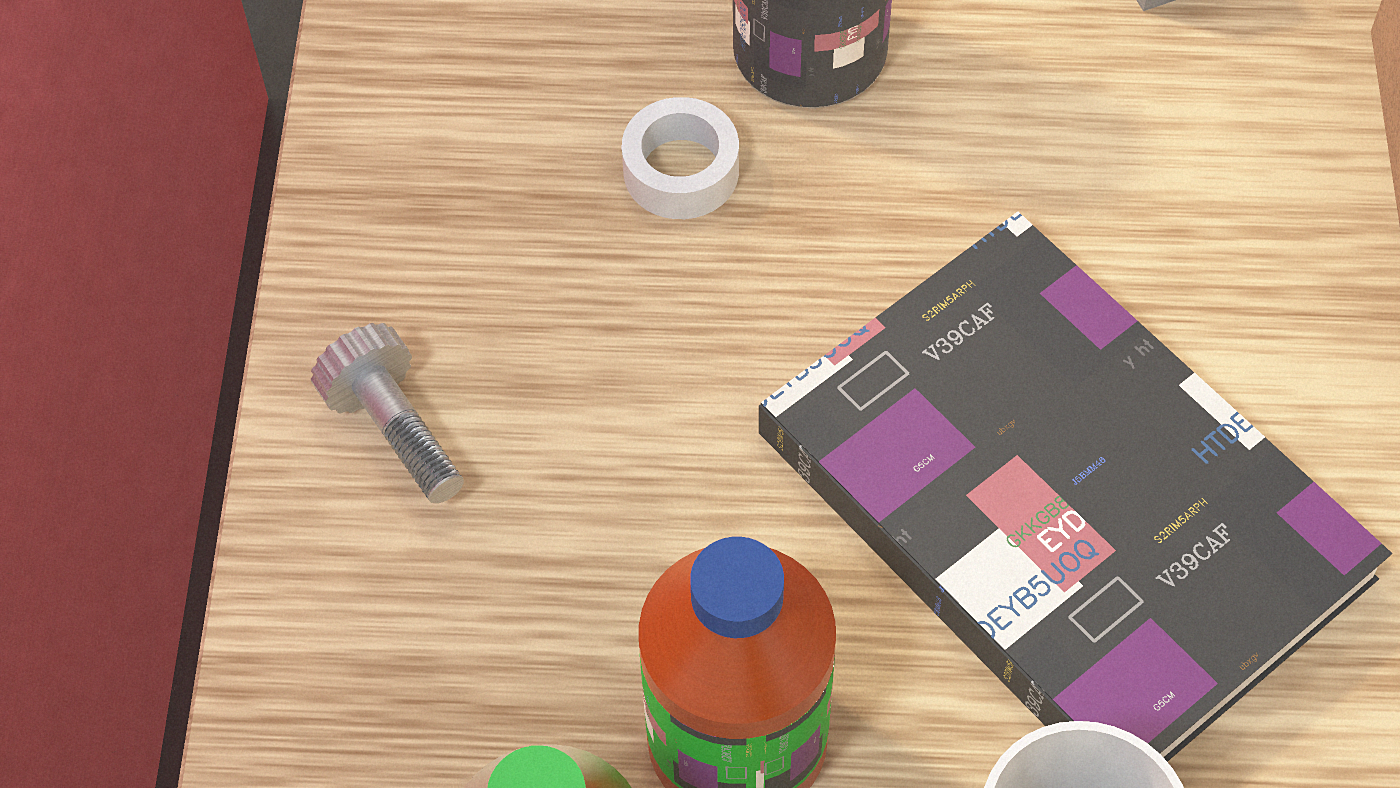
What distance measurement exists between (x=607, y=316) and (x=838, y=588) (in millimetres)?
151

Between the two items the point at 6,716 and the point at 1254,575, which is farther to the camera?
the point at 6,716

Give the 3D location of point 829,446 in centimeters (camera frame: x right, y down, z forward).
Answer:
(4.9, 2.0, 93.9)

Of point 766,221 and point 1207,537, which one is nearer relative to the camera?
point 1207,537

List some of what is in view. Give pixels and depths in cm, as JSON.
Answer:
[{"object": "bottle", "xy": [737, 669], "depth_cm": 80.0}]

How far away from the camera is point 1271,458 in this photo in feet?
3.063

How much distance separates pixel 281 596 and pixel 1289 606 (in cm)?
37.5

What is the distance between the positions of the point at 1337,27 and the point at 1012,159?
0.159 meters

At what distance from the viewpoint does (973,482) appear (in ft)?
3.052

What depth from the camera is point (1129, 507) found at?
924 millimetres

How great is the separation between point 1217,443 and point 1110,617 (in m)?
0.086

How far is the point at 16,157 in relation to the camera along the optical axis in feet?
4.178

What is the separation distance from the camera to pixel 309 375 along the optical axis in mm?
984

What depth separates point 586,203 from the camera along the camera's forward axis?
1023 mm

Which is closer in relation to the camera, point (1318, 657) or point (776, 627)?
point (776, 627)

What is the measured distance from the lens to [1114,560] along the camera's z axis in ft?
2.996

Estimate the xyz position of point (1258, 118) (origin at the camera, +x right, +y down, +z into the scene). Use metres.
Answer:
(0.235, -0.116, 1.040)

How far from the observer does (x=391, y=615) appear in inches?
36.66
